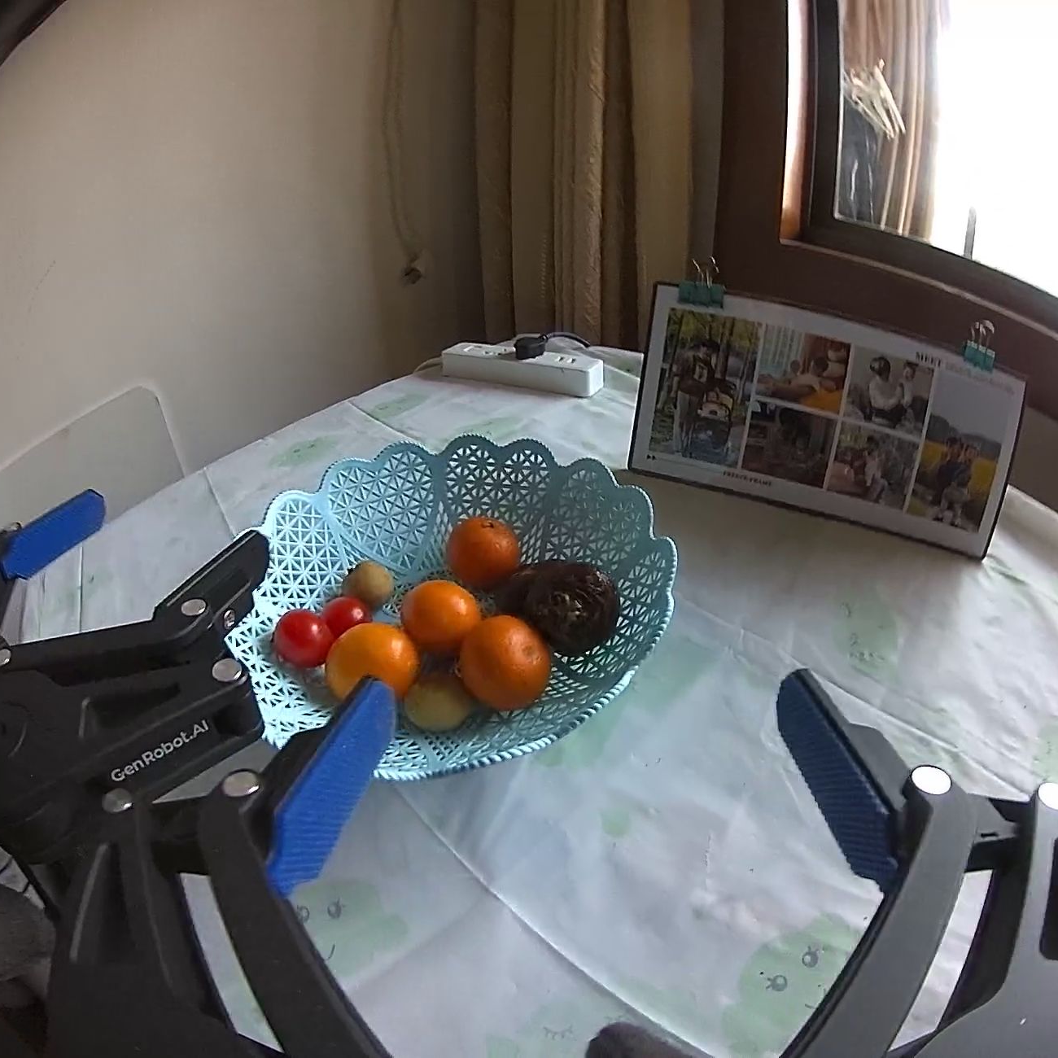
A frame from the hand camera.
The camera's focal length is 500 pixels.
Estimate the dark wrinkled fruit at column 570, row 604's real width, not how big it looks in the image. I need it in cm. Leave out the unit. Answer: 3.6
Estimate the small orange fruit at column 501, row 655's real width, not how big it looks in the image. I need it in cm. Leave out the unit. Answer: 3.7
Of the two, the white power strip at column 556, row 373 and the small orange fruit at column 501, row 655, which is closest to the camera? Answer: small orange fruit
From the camera's point of view, is the blue basket at column 393, row 509 or the dark wrinkled fruit at column 570, row 604 farther away? Answer: blue basket
